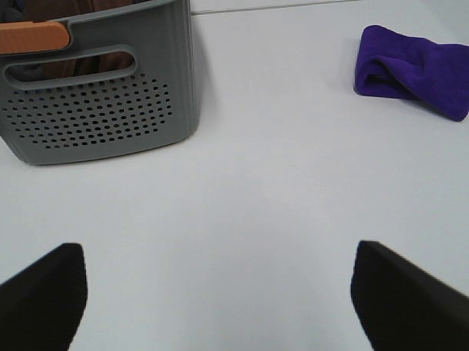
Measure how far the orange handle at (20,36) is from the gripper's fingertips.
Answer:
29.3 cm.
